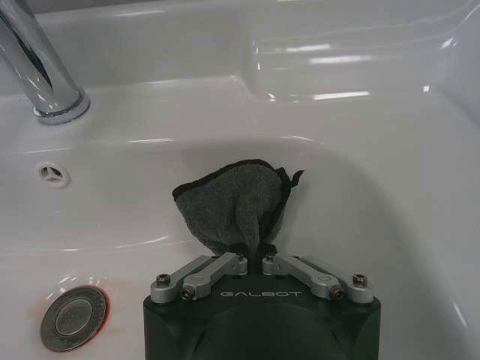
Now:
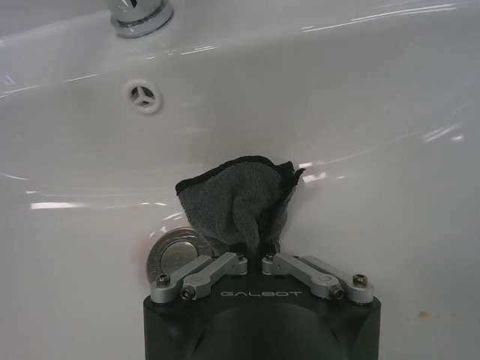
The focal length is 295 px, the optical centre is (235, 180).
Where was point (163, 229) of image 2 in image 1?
[65, 289]
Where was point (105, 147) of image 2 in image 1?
[16, 212]
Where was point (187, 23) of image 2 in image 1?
[98, 119]
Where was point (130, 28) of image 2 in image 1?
[51, 118]
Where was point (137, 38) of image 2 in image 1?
[56, 125]
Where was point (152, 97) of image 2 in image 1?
[60, 175]
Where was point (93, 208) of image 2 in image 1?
out of view
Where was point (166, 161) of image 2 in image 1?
[74, 227]
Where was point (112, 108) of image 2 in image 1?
[24, 181]
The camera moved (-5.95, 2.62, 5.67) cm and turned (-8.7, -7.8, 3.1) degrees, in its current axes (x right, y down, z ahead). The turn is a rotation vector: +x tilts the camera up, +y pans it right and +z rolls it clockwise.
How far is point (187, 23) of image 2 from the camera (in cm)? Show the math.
Match in image 1: (98, 119)
Lens distortion: small
With the camera's turn undone = (98, 119) rotated by (8.7, 7.8, -3.1) degrees = (136, 82)
Shift in y = 82 - 23 = 59 px
Pixels from centre = 82 - 180 = -98 px
Depth = (focal length × move down - pixels from centre × move ahead) / shift = (295 × 2.62 - (-98) × 5.67) / 59 = (772.9 - (-555.66)) / 59 = 1328.56 / 59 = 22.5 cm
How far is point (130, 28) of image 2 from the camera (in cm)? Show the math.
Match in image 1: (51, 118)
Lens distortion: small
With the camera's turn undone = (51, 118) rotated by (8.7, 7.8, -3.1) degrees = (93, 85)
Shift in y = 85 - 28 = 57 px
Pixels from centre = 85 - 180 = -95 px
Depth = (focal length × move down - pixels from centre × move ahead) / shift = (295 × 2.62 - (-95) × 5.67) / 57 = (772.9 - (-538.65)) / 57 = 1311.55 / 57 = 23.0 cm
